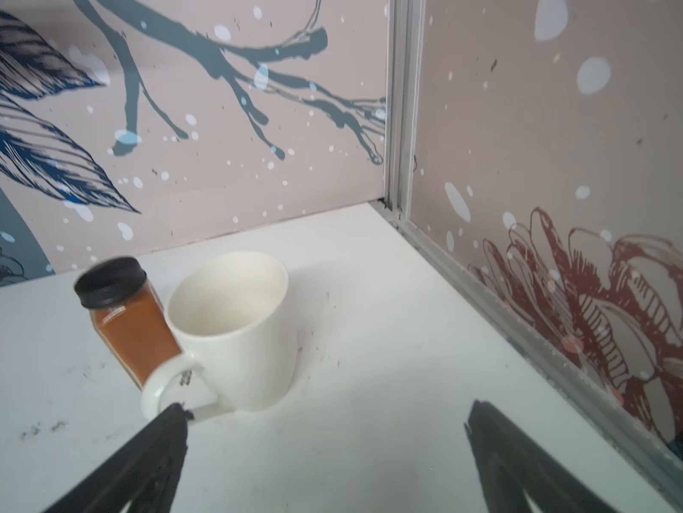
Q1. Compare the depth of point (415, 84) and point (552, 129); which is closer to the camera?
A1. point (552, 129)

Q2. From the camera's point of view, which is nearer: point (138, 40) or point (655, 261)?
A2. point (655, 261)

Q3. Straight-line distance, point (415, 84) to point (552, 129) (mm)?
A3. 232

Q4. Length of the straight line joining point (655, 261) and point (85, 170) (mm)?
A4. 625

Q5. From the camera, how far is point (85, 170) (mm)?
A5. 386

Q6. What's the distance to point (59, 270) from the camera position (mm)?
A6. 428

